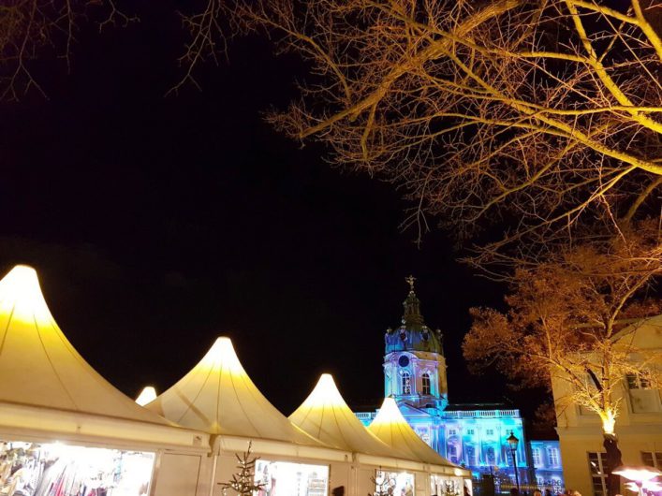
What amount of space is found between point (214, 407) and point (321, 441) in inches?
140

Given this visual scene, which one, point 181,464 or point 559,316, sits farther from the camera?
point 559,316

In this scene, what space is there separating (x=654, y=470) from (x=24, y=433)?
31.9 ft

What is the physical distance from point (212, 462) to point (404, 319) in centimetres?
5694

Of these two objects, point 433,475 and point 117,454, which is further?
point 433,475

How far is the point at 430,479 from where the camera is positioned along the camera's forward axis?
52.3ft

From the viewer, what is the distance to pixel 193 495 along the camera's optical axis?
24.5ft

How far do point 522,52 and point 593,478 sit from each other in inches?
760

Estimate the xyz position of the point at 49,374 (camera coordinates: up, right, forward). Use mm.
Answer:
(-1729, -3841, 6410)

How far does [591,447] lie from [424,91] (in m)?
18.9

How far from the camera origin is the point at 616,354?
51.8 feet

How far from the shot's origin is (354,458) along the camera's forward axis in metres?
11.3

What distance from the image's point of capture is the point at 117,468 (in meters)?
6.77

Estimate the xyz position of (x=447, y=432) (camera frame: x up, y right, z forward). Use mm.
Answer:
(-21637, 13585, 55031)

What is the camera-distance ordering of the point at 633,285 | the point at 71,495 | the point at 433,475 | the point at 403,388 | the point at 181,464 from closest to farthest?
the point at 71,495
the point at 181,464
the point at 633,285
the point at 433,475
the point at 403,388

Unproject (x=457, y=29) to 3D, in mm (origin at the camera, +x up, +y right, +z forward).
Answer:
(2030, 1174, 4367)

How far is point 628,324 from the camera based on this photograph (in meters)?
17.9

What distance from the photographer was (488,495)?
80.3 feet

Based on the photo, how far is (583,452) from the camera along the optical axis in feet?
61.4

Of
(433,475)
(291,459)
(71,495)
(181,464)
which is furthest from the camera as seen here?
(433,475)

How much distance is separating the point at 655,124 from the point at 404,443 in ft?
46.8

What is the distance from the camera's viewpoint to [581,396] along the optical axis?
1575cm

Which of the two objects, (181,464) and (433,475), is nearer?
(181,464)
